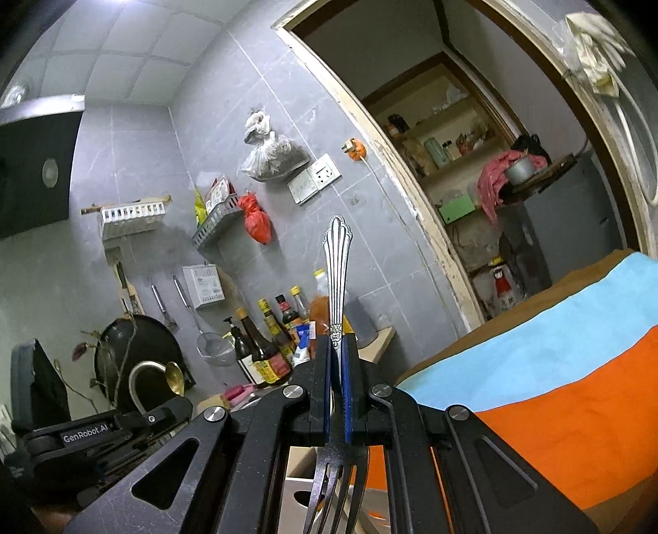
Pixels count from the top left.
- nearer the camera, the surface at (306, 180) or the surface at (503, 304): the surface at (306, 180)
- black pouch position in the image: can't see any black pouch
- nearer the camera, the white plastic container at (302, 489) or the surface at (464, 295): the white plastic container at (302, 489)
